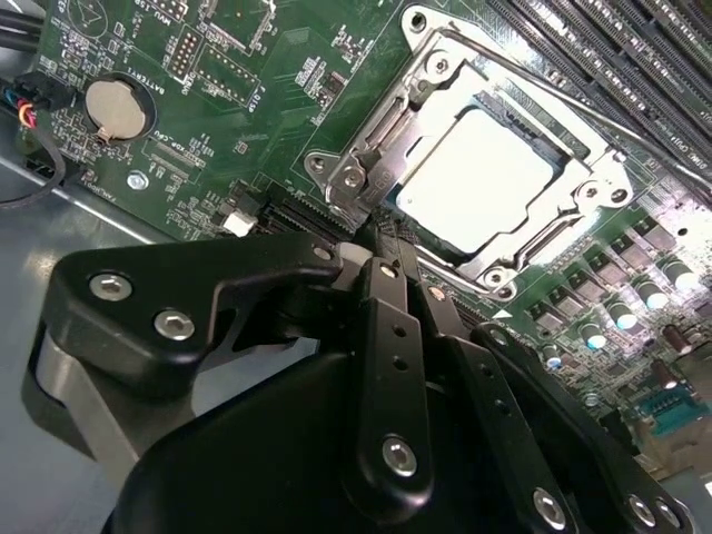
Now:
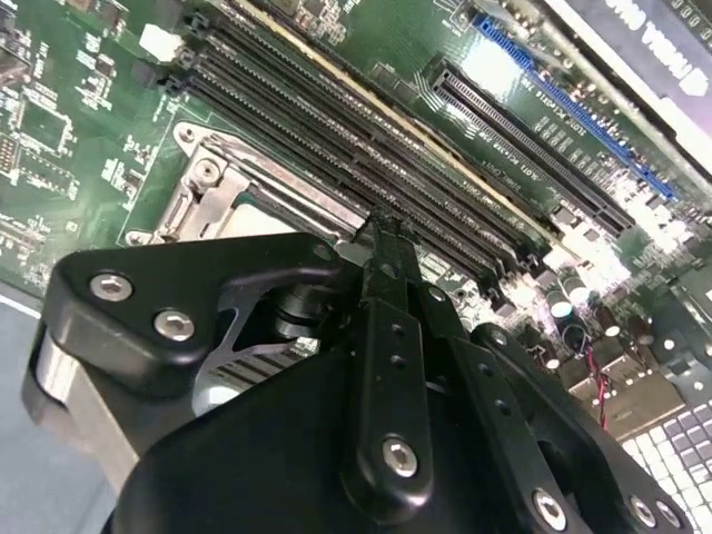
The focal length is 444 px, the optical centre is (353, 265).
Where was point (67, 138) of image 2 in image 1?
[265, 30]
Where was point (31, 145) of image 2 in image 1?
[219, 39]
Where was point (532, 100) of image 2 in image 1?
out of view
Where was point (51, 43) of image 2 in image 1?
out of view
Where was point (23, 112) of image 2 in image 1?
out of view
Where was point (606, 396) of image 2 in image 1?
out of view
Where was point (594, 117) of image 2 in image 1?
out of view
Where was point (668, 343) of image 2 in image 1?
out of view
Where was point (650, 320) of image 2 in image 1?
out of view
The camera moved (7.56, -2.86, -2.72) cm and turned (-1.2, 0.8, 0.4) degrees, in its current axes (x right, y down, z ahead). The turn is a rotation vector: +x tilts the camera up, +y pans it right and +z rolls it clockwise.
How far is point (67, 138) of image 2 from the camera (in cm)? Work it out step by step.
Match in image 1: (265, 30)
Lens distortion: small
Corrected for the turn = (265, 30) rotated by (1.2, -0.8, -0.4) degrees = (256, 18)
Shift in x = 256 - 67 = 189 px
Pixels from centre = 256 - 353 = -97 px
Depth = (focal length * move right - pixels from centre * move ahead) / shift = (444 * 7.56 - (-97) * (-2.72)) / 189 = (3356.64 - 263.84) / 189 = 3092.8 / 189 = 16.4 cm
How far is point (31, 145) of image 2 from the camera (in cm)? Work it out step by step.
Match in image 1: (219, 39)
Lens distortion: small
Corrected for the turn = (219, 39) rotated by (1.2, -0.8, -0.4) degrees = (209, 27)
Shift in x = 209 - 31 = 178 px
Pixels from centre = 209 - 353 = -144 px
Depth = (focal length * move right - pixels from centre * move ahead) / shift = (444 * 7.56 - (-144) * (-2.72)) / 178 = (3356.64 - 391.68) / 178 = 2964.96 / 178 = 16.7 cm
